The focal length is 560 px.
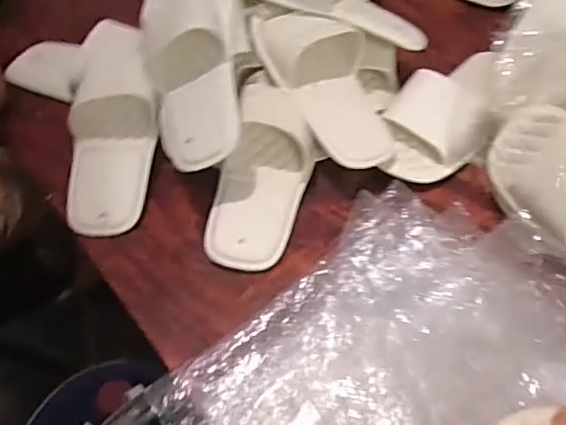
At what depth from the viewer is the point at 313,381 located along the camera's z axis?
471 mm

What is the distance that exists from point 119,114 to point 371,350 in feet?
1.27

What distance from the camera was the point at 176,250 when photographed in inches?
22.85

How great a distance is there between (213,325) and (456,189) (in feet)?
0.95

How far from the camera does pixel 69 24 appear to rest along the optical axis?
0.91 meters

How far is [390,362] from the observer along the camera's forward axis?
0.48 metres

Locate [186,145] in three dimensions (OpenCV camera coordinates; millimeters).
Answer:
(-99, -68, 573)

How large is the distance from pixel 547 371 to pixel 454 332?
3.09 inches

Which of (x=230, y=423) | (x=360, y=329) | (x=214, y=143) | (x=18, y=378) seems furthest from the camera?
(x=18, y=378)

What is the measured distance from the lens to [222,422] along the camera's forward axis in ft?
1.47

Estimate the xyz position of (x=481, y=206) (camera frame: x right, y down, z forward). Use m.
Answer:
(0.208, -0.006, 0.584)

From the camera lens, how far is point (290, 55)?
60.7 centimetres

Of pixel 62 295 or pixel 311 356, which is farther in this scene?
pixel 62 295

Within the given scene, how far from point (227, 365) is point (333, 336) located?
9.4 centimetres

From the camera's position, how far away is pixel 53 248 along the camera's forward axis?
3.748 ft

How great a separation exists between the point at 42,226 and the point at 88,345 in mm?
389

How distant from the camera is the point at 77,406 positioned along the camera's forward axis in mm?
932

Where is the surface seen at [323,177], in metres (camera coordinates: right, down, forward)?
(0.045, -0.039, 0.631)

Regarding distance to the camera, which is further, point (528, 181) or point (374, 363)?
point (528, 181)

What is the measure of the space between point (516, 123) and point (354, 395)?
31.2 centimetres

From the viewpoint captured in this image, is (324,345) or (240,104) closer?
(324,345)

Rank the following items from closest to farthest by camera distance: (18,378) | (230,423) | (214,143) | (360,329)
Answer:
(230,423) → (360,329) → (214,143) → (18,378)

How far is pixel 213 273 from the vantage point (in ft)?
1.86
